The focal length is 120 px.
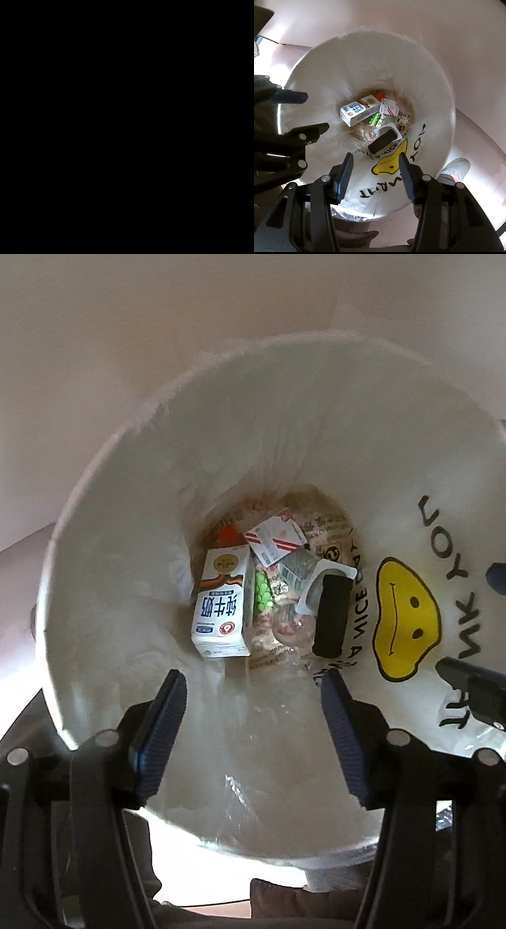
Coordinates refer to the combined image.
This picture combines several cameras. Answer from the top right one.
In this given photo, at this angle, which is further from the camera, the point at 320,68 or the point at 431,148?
the point at 320,68

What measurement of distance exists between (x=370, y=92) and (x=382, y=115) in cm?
8.4

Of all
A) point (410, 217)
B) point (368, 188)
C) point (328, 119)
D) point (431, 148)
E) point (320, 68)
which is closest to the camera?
point (431, 148)

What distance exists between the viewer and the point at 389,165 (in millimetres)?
239

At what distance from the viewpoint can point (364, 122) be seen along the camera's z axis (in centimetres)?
39.3

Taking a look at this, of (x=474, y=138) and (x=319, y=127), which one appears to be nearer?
(x=319, y=127)

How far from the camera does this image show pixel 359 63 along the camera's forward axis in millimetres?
184

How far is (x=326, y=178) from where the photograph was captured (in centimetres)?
7.4

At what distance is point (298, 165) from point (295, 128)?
3.7 centimetres

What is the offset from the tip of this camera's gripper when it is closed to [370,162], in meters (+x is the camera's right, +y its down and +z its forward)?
(-0.019, 0.052, 0.154)

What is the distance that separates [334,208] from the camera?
128 millimetres

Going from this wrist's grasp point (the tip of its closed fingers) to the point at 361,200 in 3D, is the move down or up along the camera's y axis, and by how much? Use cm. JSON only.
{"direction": "down", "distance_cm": 7.5}

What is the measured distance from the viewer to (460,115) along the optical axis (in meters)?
0.336

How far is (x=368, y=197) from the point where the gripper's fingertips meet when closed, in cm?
8.1

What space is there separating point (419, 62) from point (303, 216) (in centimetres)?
17.8

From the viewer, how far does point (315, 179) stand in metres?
0.162

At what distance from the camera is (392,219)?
412mm

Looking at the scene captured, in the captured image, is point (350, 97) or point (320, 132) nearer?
point (320, 132)

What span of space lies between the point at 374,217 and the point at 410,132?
0.207m

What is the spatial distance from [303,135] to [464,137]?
1.458 ft

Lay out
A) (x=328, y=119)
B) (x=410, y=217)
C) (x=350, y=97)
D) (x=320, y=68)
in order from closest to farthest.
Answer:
(x=320, y=68)
(x=328, y=119)
(x=350, y=97)
(x=410, y=217)

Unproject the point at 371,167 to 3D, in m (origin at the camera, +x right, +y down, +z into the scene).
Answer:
(-0.020, 0.095, 0.262)

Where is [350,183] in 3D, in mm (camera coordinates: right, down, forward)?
(-53, 104, 192)

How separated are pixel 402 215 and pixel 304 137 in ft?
1.706

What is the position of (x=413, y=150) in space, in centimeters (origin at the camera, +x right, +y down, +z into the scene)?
(5.9, 4.5, 20.6)

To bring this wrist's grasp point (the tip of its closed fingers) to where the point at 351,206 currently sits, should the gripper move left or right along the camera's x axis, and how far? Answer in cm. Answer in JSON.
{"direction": "left", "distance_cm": 3.6}

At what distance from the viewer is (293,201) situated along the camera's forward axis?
0.157 ft
